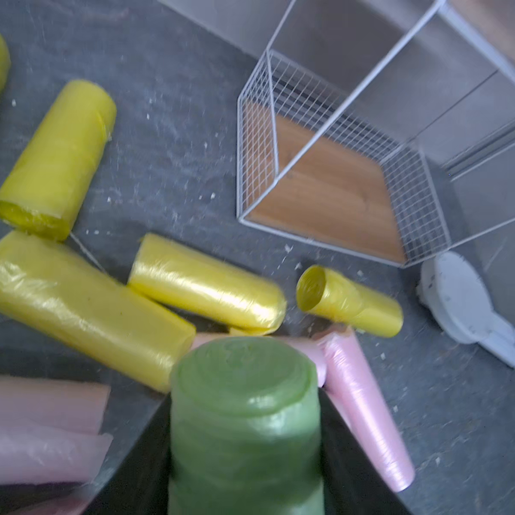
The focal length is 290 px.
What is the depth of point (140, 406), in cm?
22.4
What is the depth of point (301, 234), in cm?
37.0
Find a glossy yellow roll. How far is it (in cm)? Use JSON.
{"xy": [33, 280], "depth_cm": 18.2}
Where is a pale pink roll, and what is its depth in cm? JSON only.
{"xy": [350, 387], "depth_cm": 28.3}
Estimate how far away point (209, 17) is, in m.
0.470
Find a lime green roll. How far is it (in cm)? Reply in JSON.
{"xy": [244, 431], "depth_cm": 6.4}
